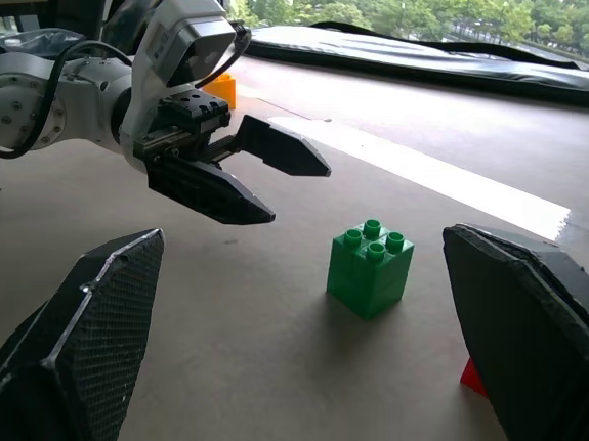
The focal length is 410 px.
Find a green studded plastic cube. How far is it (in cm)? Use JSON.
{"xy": [371, 256], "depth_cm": 20.1}
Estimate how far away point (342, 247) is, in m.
0.214
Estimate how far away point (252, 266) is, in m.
0.257
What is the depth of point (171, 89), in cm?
25.3
